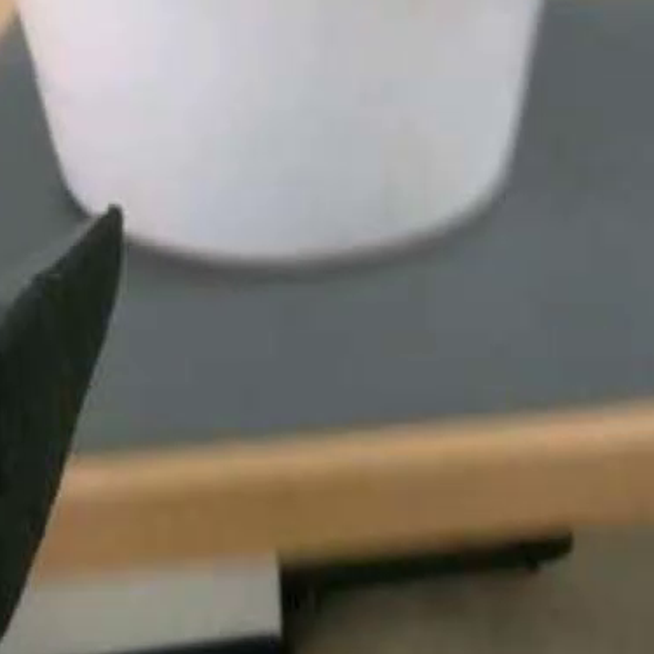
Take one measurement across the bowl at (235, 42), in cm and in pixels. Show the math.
True size ≈ 18.9 cm
Opposite edges: (27, 42), (534, 42)
Apparent size = 534 - 27 = 507 px
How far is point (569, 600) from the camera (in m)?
1.263
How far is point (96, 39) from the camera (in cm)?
28.3
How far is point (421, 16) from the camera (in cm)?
28.5
